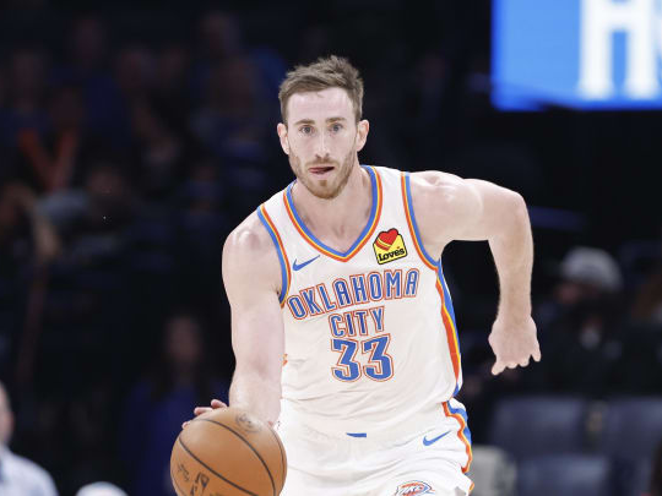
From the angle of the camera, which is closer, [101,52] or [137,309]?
[137,309]

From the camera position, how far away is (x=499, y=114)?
25835 mm

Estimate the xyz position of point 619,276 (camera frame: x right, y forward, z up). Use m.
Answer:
(2.48, 23.28, -0.24)

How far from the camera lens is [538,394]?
1969 cm

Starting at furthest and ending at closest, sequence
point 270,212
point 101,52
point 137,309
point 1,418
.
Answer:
1. point 101,52
2. point 137,309
3. point 1,418
4. point 270,212

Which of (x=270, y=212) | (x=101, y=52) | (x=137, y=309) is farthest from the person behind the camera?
(x=101, y=52)

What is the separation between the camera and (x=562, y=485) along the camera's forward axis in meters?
17.9

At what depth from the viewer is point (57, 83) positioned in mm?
23827

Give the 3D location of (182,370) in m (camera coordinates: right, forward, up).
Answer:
(-1.09, 19.90, -0.90)

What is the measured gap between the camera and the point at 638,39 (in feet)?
71.3

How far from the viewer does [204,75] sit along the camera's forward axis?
24.0m

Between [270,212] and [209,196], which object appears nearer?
[270,212]

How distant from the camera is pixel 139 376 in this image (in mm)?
20712

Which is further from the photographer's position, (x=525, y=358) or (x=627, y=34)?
(x=627, y=34)

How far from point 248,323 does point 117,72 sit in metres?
15.0

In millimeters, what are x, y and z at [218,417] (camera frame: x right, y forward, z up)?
(-370, 8955, -558)

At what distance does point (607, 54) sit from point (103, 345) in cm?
470

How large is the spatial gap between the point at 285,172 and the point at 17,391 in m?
2.56

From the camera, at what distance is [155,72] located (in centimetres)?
2449

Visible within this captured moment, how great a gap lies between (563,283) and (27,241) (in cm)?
421

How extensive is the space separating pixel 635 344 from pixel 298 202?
29.5 ft

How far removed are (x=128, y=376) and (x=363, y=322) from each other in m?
10.9

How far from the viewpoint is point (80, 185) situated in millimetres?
21606
